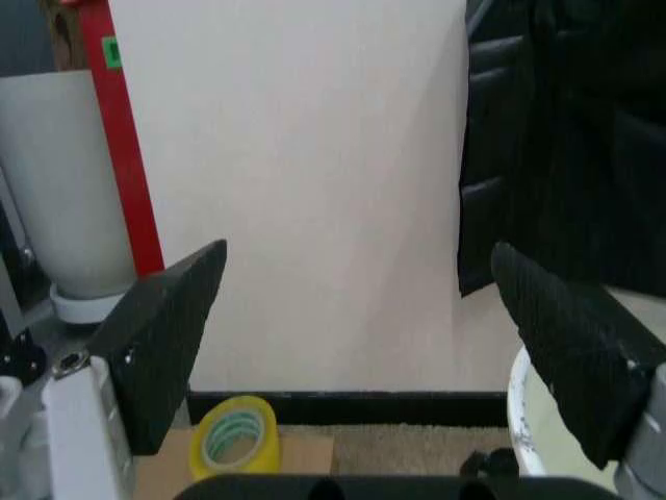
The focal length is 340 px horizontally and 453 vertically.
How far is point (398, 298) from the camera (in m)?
0.512
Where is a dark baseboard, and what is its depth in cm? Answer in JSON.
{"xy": [297, 408], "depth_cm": 58.8}
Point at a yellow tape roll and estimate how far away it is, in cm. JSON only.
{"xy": [244, 416], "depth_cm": 50.7}
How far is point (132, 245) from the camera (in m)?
0.721
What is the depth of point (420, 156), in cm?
45.5
